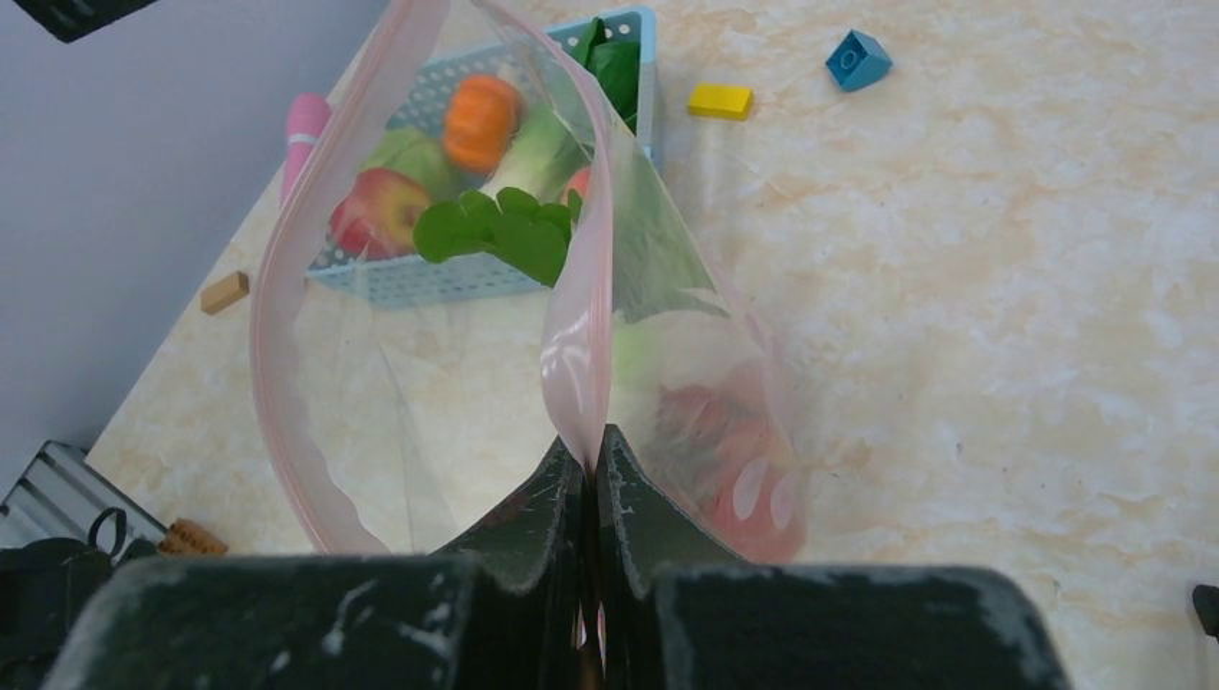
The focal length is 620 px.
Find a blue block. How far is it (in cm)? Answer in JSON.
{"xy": [861, 63], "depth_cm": 47.0}
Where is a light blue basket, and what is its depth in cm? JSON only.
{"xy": [404, 281], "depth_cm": 51.3}
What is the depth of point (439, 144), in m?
0.518
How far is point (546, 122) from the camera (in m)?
0.493
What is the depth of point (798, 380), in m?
0.417
